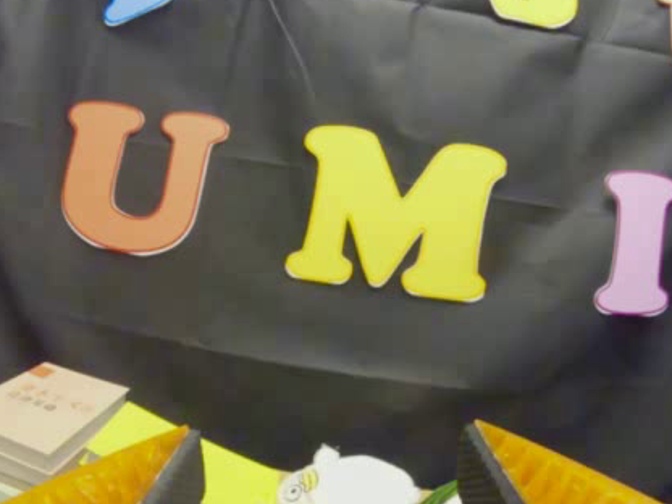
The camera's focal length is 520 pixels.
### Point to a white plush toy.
(343, 495)

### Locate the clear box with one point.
not in frame

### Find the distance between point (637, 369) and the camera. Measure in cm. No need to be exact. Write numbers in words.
eighty-six centimetres

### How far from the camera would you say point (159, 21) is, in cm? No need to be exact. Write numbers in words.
ninety-one centimetres

